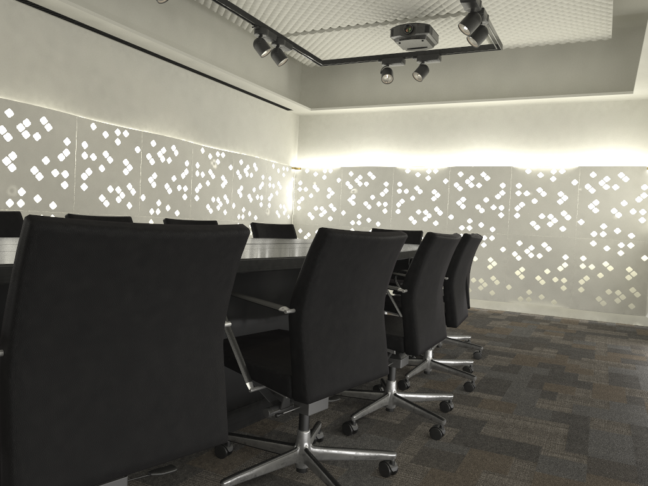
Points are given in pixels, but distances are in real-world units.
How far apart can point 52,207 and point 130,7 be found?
5.41 feet

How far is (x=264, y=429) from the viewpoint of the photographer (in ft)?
6.75

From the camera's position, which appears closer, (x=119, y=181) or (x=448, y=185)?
(x=119, y=181)

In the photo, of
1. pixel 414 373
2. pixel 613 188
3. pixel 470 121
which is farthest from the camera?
pixel 470 121

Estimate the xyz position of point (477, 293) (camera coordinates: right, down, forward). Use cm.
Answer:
(151, 50, 551)

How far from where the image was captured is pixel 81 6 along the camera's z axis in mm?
3491

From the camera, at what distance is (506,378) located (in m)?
2.95

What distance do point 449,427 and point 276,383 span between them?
3.30 ft

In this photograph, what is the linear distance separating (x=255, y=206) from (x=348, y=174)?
1.10 m

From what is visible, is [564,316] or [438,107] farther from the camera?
[438,107]

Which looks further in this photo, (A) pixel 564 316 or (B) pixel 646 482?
(A) pixel 564 316

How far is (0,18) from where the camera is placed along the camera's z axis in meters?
3.32

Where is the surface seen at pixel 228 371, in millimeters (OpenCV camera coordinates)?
(-339, 454, 1987)

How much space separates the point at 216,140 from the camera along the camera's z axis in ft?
17.1

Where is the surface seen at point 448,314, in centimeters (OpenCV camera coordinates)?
(59, 33, 264)

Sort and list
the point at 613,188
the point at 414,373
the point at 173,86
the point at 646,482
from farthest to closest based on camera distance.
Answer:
1. the point at 613,188
2. the point at 173,86
3. the point at 414,373
4. the point at 646,482

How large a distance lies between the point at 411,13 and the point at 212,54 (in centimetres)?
181

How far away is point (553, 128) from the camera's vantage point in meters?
5.34

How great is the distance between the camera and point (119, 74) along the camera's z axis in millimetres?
4149

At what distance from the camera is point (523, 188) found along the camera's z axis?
5.33 metres

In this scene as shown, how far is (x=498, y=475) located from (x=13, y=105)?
3.26m

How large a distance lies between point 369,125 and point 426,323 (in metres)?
4.38

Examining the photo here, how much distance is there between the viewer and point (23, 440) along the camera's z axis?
0.86 m
